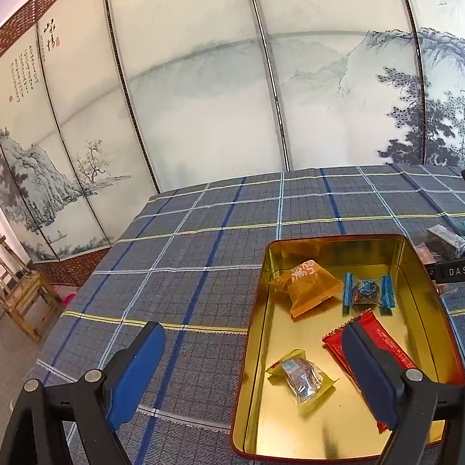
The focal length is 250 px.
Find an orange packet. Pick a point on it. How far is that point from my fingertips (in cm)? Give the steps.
Where the fingertips would meet: pixel (252, 321), depth ≈ 13.1 cm
Orange packet: pixel (309, 284), depth ≈ 25.9 cm
Forward = object depth − fingertip depth = 25.9 − 13.1 = 12.8 cm
Right of the fingertips ≈ 6.1 cm
Down from the fingertips ≈ -0.6 cm
Straight-line distance = √(forward² + right² + down²) = √(12.8² + 6.1² + (-0.6)²) = 14.2 cm
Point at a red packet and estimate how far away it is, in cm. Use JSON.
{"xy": [371, 320], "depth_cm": 22.5}
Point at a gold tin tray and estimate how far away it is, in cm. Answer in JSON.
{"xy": [269, 428], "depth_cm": 17.2}
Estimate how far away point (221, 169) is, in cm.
81.3
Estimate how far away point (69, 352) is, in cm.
26.6
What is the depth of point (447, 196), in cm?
40.4
